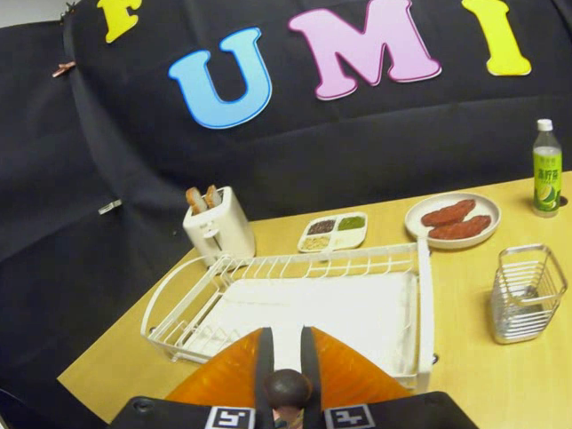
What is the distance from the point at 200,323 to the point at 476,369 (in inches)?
18.68

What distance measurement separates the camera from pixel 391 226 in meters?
0.634

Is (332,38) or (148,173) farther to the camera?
(148,173)

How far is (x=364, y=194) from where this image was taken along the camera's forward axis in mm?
831

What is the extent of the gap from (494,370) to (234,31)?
101.6 cm

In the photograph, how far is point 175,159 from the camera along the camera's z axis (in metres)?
0.926

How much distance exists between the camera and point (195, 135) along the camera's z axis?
86.5cm

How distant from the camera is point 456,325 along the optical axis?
0.316 metres

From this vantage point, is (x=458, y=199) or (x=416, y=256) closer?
(x=416, y=256)

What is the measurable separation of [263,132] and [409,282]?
2.028 ft

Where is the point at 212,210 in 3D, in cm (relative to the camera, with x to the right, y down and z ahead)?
(-16.4, -1.1, 63.7)

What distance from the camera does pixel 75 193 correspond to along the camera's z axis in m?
0.837

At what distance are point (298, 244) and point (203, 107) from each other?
553mm

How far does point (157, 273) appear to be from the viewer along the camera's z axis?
41.31 inches

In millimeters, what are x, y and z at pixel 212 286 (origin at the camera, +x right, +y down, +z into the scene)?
(-165, 185, 621)

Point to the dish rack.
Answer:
(425, 298)

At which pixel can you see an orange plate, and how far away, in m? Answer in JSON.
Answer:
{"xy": [225, 378], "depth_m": 0.088}

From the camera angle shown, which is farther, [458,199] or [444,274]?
[458,199]

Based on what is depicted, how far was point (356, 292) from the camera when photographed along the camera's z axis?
0.462 m
